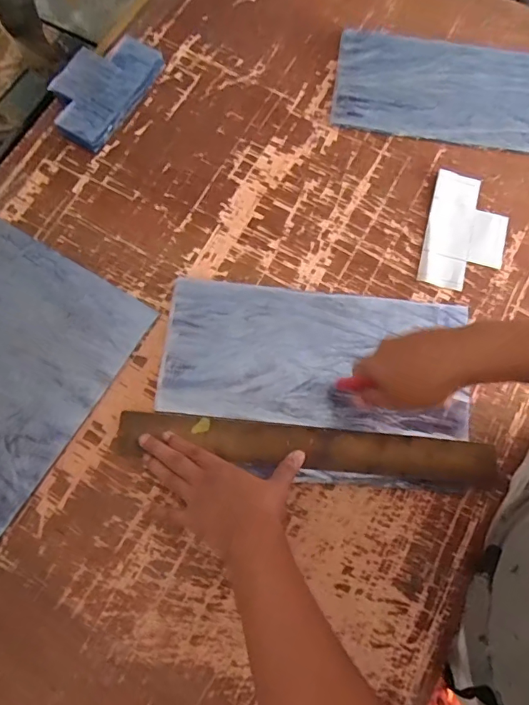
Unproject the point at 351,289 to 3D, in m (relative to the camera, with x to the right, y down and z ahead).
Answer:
(0.113, -0.083, 0.615)

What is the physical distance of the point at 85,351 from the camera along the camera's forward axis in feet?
1.89

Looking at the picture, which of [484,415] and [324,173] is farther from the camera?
[324,173]

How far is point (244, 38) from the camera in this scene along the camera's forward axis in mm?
717

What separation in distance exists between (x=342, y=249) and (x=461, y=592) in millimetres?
434

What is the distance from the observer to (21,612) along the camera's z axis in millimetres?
503

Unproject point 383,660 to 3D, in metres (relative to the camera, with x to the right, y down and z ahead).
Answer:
(0.129, 0.333, 0.510)

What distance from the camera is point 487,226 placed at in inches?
25.34

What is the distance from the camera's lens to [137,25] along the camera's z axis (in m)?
0.73

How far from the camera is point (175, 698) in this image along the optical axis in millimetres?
494

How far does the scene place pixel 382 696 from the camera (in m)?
0.50

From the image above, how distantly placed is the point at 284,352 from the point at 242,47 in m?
0.48

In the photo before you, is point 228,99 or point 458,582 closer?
point 458,582

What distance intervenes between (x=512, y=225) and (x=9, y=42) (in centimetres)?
79.7

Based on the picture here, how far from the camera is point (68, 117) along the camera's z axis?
0.66 m

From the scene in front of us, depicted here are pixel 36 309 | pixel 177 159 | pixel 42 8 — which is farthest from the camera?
pixel 42 8

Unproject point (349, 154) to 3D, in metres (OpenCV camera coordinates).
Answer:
(0.120, -0.279, 0.666)

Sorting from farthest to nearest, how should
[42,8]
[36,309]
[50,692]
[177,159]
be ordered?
1. [42,8]
2. [177,159]
3. [36,309]
4. [50,692]

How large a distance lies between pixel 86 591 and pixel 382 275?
0.51 meters

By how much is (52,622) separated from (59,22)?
2.794 ft

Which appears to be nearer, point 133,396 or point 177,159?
point 133,396

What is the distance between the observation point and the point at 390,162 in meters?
0.67

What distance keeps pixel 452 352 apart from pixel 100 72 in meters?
0.64
